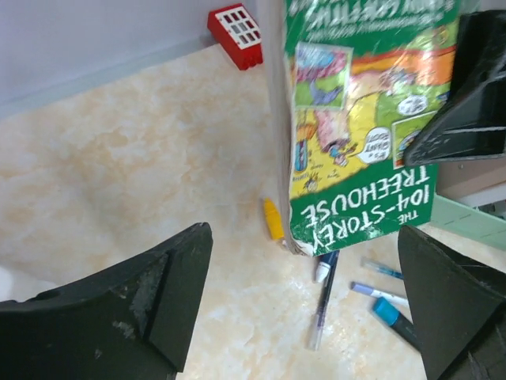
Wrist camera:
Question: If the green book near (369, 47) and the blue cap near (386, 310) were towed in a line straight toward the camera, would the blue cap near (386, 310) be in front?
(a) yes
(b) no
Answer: b

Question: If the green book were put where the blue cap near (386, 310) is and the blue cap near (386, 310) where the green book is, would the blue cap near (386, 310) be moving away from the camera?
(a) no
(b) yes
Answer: a

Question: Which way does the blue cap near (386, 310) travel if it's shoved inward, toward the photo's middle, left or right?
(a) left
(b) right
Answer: a

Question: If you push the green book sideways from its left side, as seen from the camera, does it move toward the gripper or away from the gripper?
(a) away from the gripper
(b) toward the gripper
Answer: a

